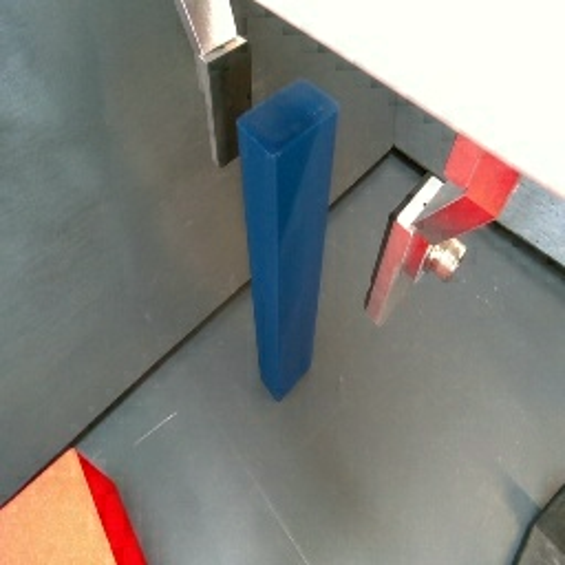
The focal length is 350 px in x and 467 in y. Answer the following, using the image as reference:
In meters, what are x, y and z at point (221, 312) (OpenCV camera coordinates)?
(-0.041, 0.016, 0.265)

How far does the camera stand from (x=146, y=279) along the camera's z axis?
23.2 centimetres

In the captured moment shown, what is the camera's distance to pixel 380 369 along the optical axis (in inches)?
9.46

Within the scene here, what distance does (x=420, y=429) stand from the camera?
0.22m

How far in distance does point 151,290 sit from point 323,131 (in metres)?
0.16

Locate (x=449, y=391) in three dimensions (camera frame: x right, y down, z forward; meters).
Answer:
(0.117, 0.054, 0.232)

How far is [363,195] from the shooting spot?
1.049 feet

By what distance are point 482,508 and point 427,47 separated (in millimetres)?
208

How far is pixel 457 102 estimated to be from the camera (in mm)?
67

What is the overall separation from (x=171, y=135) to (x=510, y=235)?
0.929 feet

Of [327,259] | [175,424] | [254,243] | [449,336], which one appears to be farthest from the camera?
[327,259]

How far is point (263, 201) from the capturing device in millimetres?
127

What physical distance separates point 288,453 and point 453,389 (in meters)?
0.12

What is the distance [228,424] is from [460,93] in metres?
0.20

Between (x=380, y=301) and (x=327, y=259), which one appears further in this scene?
(x=327, y=259)

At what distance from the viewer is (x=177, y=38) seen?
0.764ft

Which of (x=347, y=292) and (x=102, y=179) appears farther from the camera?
(x=347, y=292)

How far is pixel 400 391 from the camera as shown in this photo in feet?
0.76

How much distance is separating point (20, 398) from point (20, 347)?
0.02 meters

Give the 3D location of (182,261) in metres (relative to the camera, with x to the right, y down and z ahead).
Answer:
(-0.066, -0.012, 0.243)

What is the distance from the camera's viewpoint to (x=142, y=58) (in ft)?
0.73

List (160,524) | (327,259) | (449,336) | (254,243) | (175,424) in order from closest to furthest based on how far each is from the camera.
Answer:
1. (254,243)
2. (160,524)
3. (175,424)
4. (449,336)
5. (327,259)

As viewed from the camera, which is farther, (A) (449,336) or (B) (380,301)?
(A) (449,336)
